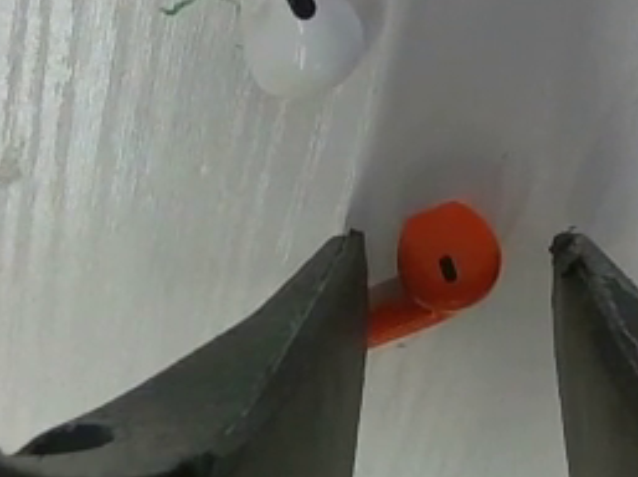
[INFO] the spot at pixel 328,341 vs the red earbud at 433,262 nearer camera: The spot at pixel 328,341.
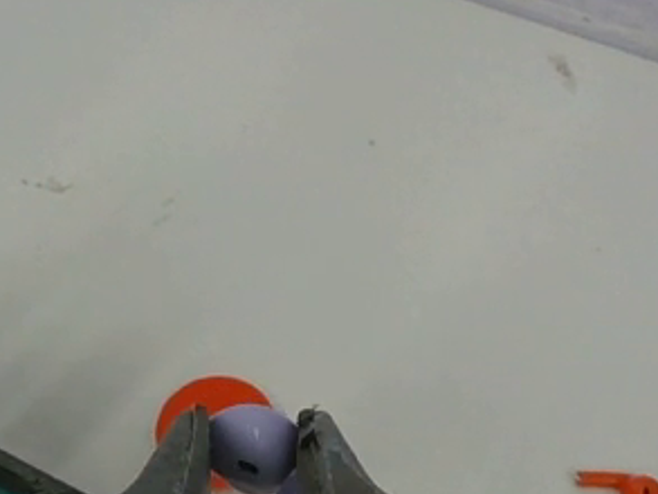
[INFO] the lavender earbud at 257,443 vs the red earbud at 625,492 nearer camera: The lavender earbud.
